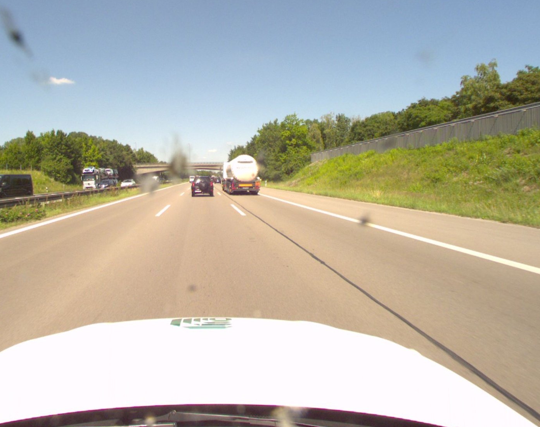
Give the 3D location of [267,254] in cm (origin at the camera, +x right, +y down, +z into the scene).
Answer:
(-12, 78, 765)

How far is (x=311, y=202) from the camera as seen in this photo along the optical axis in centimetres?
2384

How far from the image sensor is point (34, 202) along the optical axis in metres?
15.1

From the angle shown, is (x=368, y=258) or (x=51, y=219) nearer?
(x=368, y=258)

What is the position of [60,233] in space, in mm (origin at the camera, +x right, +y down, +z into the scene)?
(-5916, 582, 9759)

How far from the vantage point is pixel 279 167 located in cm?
6931

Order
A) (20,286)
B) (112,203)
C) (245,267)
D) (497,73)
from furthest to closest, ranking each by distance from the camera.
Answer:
1. (497,73)
2. (112,203)
3. (245,267)
4. (20,286)

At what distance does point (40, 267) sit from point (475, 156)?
26166mm

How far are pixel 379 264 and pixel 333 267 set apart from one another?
36.0 inches

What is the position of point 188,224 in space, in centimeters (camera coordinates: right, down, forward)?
(-267, 35, 1189)

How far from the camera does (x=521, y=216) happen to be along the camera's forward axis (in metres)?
14.3

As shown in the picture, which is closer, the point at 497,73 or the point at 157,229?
the point at 157,229

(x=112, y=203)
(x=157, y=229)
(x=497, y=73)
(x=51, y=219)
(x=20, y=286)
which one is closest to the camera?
(x=20, y=286)

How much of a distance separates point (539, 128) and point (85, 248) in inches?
999

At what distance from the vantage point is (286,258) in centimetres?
732

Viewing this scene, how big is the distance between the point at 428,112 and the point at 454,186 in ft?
172

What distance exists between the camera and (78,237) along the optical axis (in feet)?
29.8

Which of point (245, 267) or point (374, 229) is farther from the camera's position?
point (374, 229)

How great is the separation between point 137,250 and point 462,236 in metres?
8.03

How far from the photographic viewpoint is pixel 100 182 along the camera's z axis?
6330 centimetres

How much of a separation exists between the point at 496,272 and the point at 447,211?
11.5 m

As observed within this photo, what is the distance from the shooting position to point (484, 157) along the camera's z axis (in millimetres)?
24144

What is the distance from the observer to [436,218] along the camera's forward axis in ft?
49.7
